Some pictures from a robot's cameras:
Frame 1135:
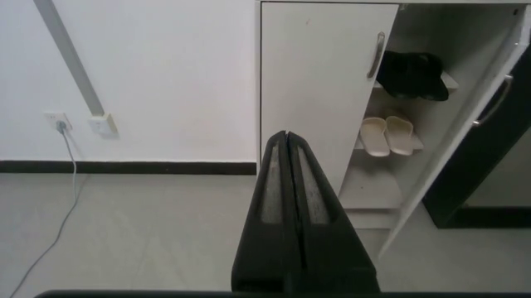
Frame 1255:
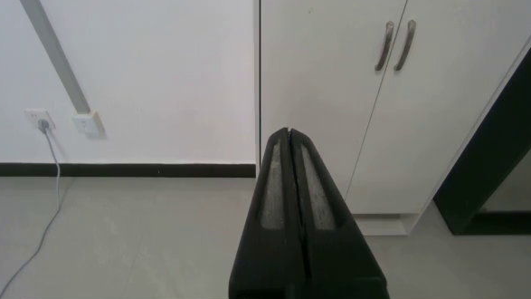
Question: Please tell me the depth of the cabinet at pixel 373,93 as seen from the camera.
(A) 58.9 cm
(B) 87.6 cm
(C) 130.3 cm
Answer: (A)

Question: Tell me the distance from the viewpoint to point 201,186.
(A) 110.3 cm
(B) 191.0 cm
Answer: (A)

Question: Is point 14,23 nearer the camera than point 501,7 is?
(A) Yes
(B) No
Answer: (B)

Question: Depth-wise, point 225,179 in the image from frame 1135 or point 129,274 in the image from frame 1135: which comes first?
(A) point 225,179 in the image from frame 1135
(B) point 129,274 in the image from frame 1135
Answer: (B)

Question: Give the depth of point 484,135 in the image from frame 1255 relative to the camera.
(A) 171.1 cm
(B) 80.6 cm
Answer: (B)

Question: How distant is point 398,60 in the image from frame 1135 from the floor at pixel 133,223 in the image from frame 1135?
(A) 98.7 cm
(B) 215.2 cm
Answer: (A)

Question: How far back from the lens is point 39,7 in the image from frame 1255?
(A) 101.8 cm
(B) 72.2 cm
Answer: (B)

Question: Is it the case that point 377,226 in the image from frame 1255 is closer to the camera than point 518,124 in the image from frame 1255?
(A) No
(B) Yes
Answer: (A)

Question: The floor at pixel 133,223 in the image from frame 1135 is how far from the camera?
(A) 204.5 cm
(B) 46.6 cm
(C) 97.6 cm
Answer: (C)

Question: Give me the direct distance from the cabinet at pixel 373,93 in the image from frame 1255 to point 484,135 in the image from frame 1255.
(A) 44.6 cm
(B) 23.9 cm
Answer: (A)

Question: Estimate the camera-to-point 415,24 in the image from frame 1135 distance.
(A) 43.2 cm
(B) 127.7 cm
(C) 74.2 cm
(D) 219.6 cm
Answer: (C)

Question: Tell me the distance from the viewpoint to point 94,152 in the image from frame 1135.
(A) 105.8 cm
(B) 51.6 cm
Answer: (A)

